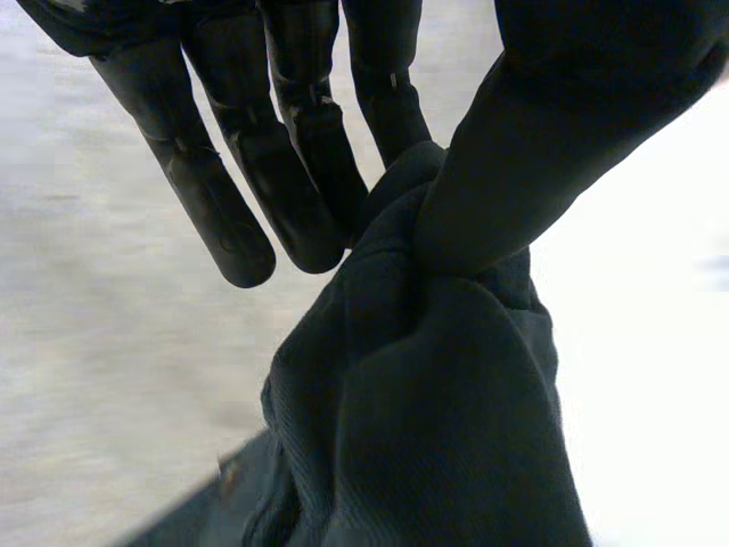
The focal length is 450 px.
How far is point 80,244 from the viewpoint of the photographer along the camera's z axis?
50.6cm

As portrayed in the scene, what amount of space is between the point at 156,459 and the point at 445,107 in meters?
0.721

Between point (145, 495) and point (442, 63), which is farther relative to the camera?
point (442, 63)

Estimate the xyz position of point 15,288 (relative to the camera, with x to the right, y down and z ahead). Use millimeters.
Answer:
(-371, 12, 469)

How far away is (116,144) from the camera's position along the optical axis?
0.548m

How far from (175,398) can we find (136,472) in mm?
85

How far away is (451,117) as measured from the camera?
0.820m

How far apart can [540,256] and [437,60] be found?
49.7cm

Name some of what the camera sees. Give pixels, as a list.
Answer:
- shorts [433, 433]

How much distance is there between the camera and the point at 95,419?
0.477 metres

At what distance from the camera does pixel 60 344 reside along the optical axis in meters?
0.477

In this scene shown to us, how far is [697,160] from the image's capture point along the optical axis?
0.437 meters

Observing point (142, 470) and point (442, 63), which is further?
point (442, 63)

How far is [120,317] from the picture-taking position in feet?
1.672

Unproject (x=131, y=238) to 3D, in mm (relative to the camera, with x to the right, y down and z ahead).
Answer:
(-280, -46, 533)

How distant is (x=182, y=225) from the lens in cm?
56.4

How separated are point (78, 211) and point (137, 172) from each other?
3.26 inches
